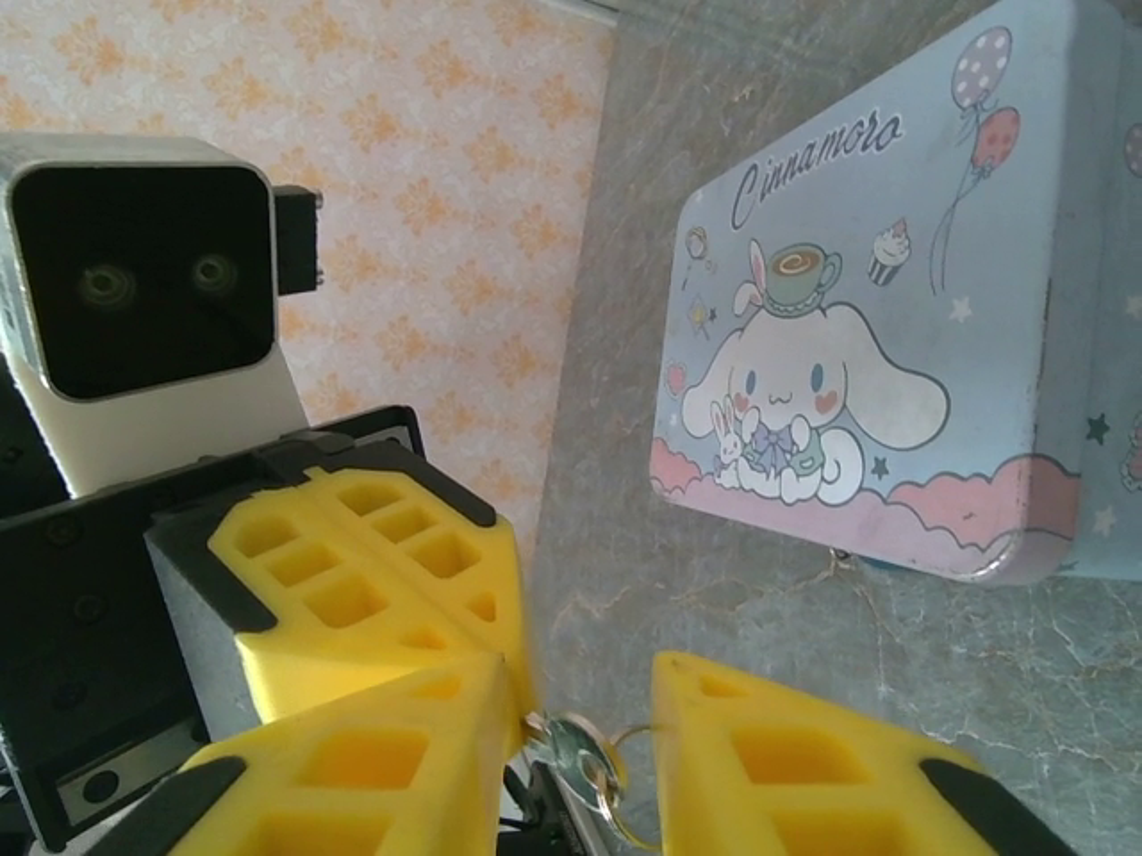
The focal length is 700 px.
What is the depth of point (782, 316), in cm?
21.8
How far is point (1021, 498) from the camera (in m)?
0.136
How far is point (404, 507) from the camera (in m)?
0.130
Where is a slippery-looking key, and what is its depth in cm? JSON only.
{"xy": [568, 744], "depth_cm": 9.2}
